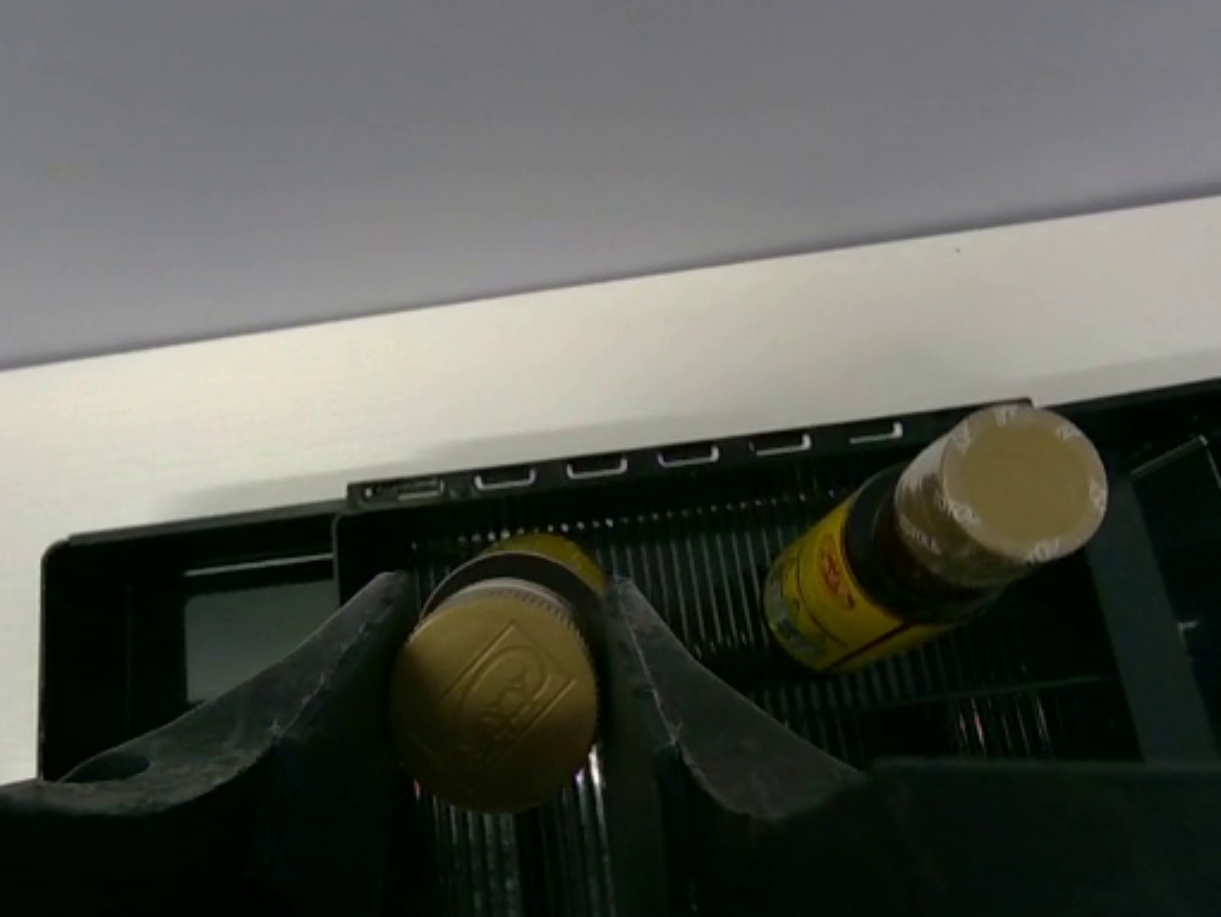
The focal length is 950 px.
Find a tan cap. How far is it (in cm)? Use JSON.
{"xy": [1001, 499], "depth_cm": 15.9}
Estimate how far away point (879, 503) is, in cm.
19.5
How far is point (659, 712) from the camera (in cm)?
9.0
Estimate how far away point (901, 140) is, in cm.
29.7
